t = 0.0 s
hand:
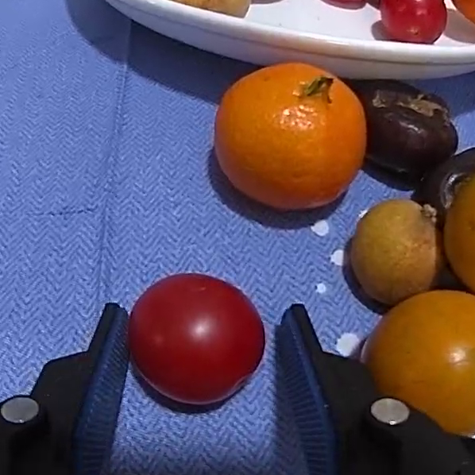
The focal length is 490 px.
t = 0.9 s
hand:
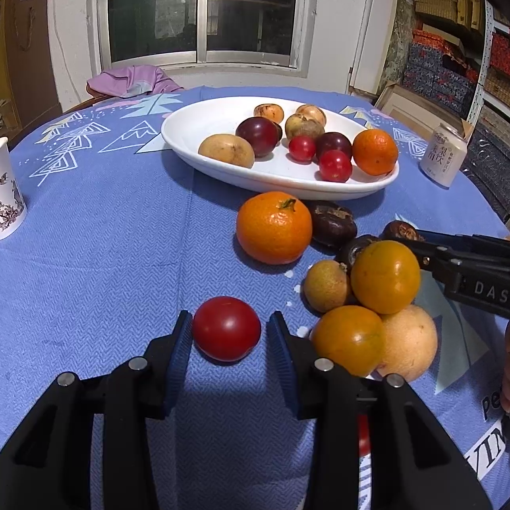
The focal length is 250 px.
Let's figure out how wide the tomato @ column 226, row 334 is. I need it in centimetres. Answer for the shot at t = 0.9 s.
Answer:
3.1
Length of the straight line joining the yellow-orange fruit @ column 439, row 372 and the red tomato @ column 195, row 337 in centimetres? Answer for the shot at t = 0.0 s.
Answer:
5.2
